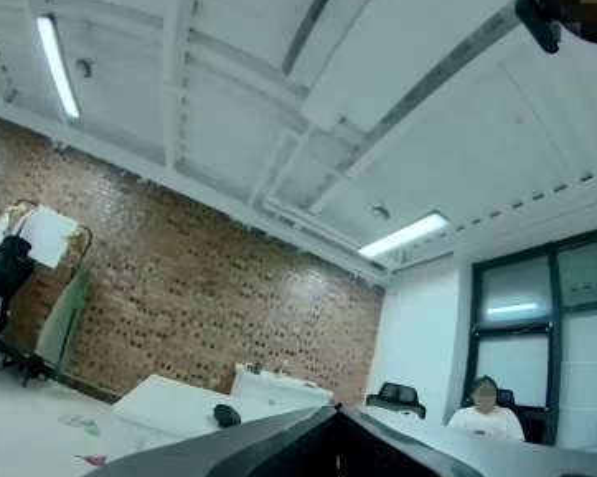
**How much farther into the scene does the spot at (190,179) lie than the case seen at (226,415), in m? Answer in a sentence.**
With the case seen at (226,415) set to zero depth, the spot at (190,179) sits at 2.39 m.

**How far apart, point to point, are the spot at (505,147) and the case seen at (226,415), in m? Answer in a sentence.**
The spot at (505,147) and the case seen at (226,415) sit about 2.45 m from each other.

**The spot at (381,164) and the spot at (505,147): which one is nearer to the camera? Answer in a sentence.**
When the spot at (381,164) and the spot at (505,147) are compared by distance to the camera, the closer is the spot at (505,147).

**Guess how far the spot at (150,118) is from the lens. Report lengths in m. Answer in a sentence.**
Measured from the camera, the spot at (150,118) is 2.58 m away.

**Need to know the nearer one: the spot at (396,368) or the spot at (347,339). Answer in a sentence.**
Between the spot at (396,368) and the spot at (347,339), the one closer to the camera is the spot at (396,368).

**Distance of the spot at (150,118) relative to the spot at (347,339), in m? Answer in a sentence.**
The actual distance between the spot at (347,339) and the spot at (150,118) is close to 3.56 m.

**does the spot at (108,208) exceed 1 m in distance from the camera
(yes/no)**
Yes.

